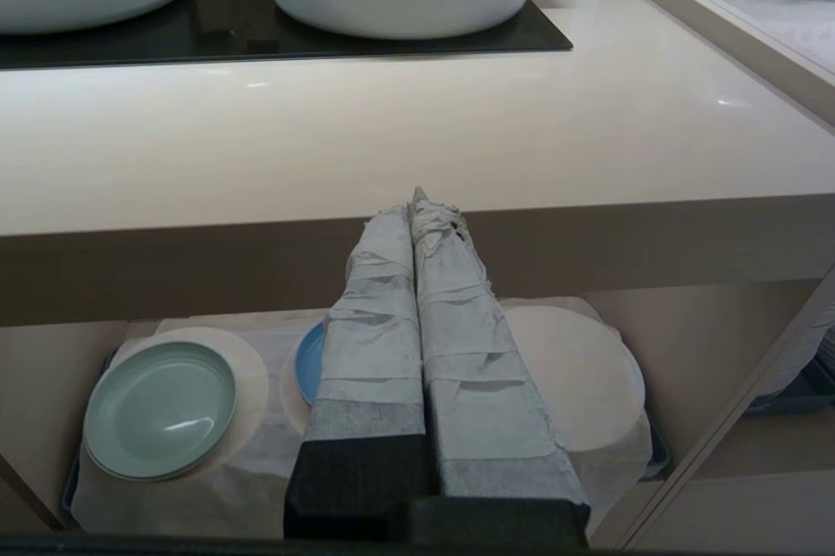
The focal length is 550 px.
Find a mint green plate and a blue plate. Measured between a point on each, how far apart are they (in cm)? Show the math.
Mint green plate: pixel (162, 404), depth ≈ 72.5 cm
Blue plate: pixel (307, 359), depth ≈ 75.6 cm
Gap across the image ≈ 19.5 cm
Depth gap = 75.6 − 72.5 = 3.1 cm
Straight-line distance = √(gap across the image² + depth gap²) = √(19.5² + 3.1²) = 19.7 cm
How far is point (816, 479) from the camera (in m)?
0.79
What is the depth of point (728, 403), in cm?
62.7
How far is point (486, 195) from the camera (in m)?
0.39
